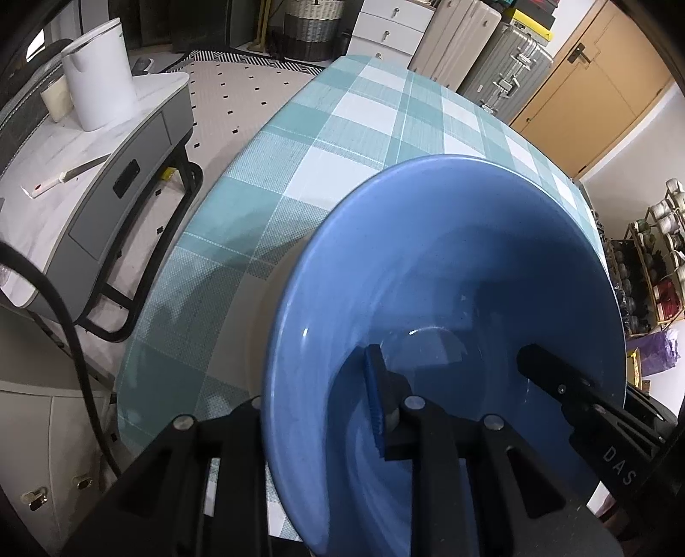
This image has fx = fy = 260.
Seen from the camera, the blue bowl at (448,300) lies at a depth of 137 mm.
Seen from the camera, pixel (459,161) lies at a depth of 84 mm.
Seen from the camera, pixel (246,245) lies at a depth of 183 mm.
